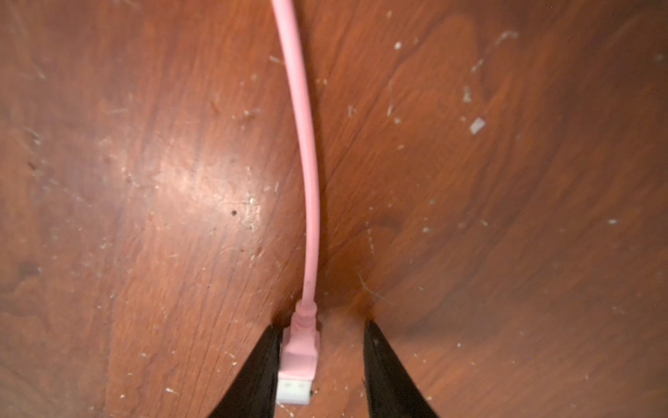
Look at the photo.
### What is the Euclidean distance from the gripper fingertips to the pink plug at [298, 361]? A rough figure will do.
0.01 m from the fingertips.

